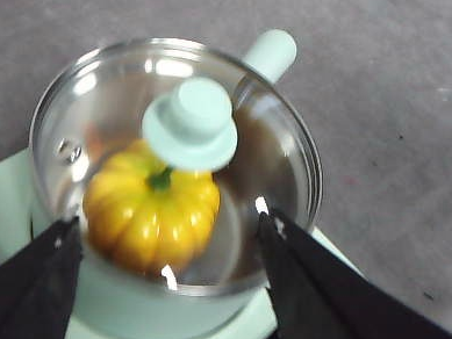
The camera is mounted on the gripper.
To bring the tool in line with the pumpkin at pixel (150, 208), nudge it left.
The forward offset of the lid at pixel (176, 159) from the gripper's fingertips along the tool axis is twelve centimetres.
